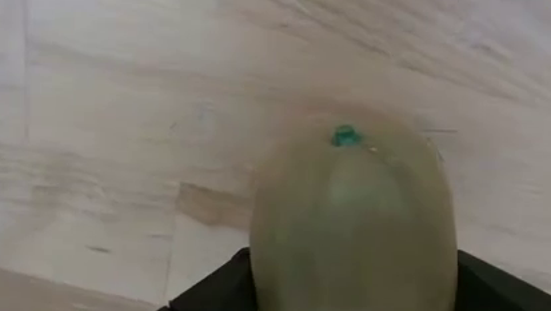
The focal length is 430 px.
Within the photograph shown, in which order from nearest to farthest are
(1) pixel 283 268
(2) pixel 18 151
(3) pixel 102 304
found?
(1) pixel 283 268, (2) pixel 18 151, (3) pixel 102 304

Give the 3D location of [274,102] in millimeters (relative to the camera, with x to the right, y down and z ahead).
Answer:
(0, -13, 105)

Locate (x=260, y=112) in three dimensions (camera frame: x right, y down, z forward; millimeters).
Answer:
(-3, -10, 107)

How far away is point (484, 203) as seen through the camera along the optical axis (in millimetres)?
112

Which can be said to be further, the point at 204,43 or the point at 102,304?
the point at 102,304

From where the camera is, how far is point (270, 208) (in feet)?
0.32

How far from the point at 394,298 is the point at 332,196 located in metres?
0.03

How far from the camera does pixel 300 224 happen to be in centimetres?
9.0

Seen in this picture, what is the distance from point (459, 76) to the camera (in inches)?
3.91

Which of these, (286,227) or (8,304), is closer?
(286,227)

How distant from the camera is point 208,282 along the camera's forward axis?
0.09 m

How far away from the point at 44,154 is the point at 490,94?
0.11m

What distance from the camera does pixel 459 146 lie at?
106 millimetres

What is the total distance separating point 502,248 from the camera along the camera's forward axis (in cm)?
11.7

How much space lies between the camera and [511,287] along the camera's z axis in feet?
0.25

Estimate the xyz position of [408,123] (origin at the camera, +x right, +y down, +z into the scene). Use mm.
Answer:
(33, -8, 105)

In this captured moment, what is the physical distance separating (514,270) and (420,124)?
5.6 cm

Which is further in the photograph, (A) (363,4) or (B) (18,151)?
(B) (18,151)

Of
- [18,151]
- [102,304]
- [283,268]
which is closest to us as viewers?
[283,268]

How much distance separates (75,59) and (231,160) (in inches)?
1.67

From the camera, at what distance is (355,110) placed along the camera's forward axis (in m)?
0.10

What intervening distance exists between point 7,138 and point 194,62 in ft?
0.17
